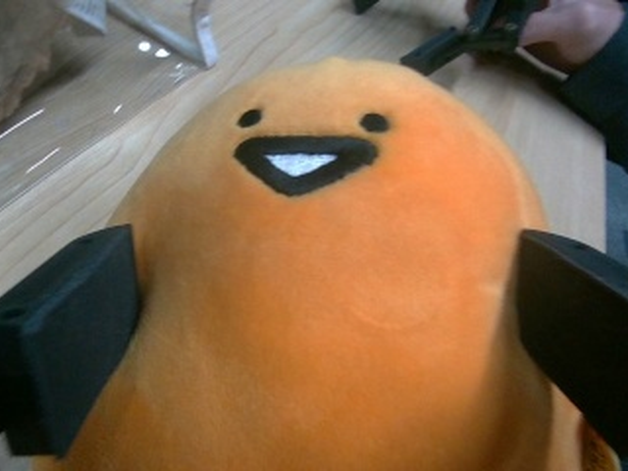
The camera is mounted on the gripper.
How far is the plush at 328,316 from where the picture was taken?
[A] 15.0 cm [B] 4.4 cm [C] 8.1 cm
C

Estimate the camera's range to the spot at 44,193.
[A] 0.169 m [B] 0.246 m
A

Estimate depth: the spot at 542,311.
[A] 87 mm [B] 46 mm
A

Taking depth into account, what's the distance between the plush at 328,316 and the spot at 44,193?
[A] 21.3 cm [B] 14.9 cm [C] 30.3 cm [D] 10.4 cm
B

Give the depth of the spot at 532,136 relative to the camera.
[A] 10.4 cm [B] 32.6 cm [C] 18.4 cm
B

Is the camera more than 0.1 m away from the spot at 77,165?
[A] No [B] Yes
B

